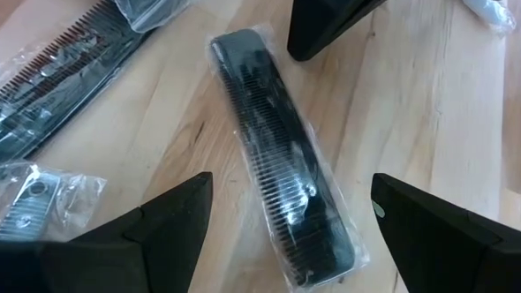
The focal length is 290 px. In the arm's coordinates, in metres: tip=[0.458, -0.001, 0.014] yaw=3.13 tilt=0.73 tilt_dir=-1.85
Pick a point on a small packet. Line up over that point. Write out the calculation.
Small packet: pixel (23, 199)
Spot straight below the gripper: (276, 193)
Error right in the image ≈ -0.099 m
Error up in the image ≈ -0.006 m
Image right, in the arm's axes = (cos(yaw), sin(yaw)) = (cos(3.13), sin(3.13)) = (-1.000, 0.012)
Image up, in the arm's axes = (-sin(yaw), cos(yaw)) = (-0.012, -1.000)
Move = error right × image right + error up × image up = -0.099 × (-1.000, 0.012) + (-0.006) × (-0.012, -1.000) = (0.099, 0.005) m
Target = tip + move = (0.458, -0.001) + (0.099, 0.005) = (0.557, 0.004) m
Distance to move = √(0.099² + 0.005²) = 0.099 m
Lined up before moving (within 0.02 m)? 0.099 ≥ 0.02, so no
